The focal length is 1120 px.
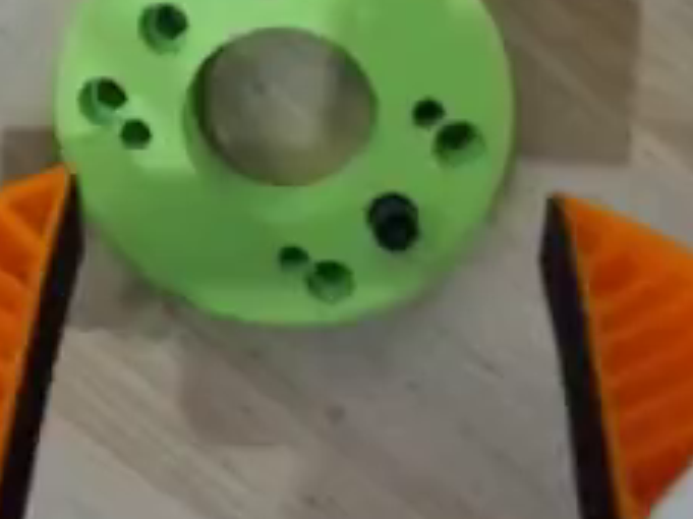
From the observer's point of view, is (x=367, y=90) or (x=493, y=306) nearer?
(x=367, y=90)

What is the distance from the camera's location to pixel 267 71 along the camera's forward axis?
0.23m

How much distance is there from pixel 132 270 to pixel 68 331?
2.2 cm

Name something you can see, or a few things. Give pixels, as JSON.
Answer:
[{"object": "green ring", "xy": [288, 105]}]

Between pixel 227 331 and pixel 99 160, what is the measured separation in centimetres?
5.6

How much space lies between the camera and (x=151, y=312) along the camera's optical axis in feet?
0.82

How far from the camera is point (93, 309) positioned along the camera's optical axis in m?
0.25

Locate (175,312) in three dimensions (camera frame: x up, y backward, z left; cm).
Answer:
(-1.2, -25.1, 3.9)

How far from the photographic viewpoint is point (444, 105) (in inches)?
8.34

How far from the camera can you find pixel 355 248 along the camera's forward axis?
0.22 metres

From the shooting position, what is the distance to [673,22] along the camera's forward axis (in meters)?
0.23

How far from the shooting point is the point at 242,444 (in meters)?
0.26

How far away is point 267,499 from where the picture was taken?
26.9 cm

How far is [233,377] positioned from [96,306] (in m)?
0.04

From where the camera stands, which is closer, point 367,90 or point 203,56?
point 203,56

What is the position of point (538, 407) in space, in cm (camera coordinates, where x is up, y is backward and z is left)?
(-3.3, -26.0, -4.3)

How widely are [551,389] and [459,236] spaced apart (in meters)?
0.05

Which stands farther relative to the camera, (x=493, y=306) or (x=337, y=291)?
(x=493, y=306)
